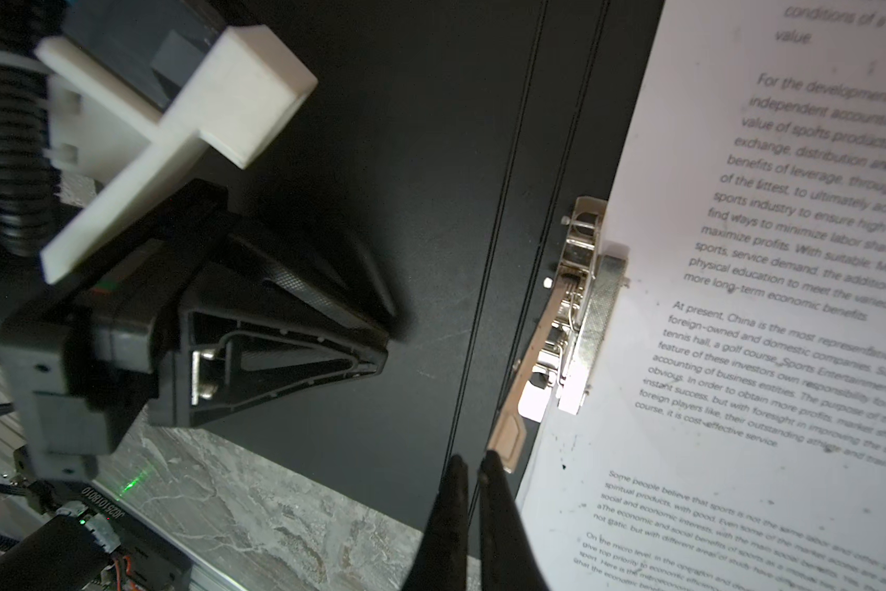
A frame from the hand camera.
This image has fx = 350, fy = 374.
gripper advance to level with the metal clip located at (583, 314): 6 cm
gap fingertips the files located at (805, 291): 13 cm
required lateral move for the metal clip located at (583, 314): Right
